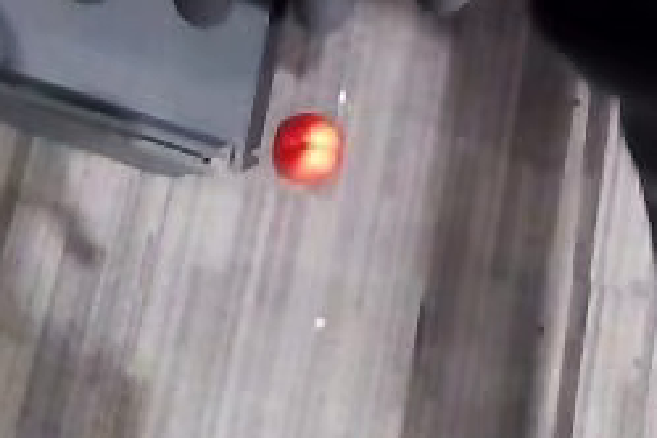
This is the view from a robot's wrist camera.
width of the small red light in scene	2.2 inches
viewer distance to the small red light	26.2 inches
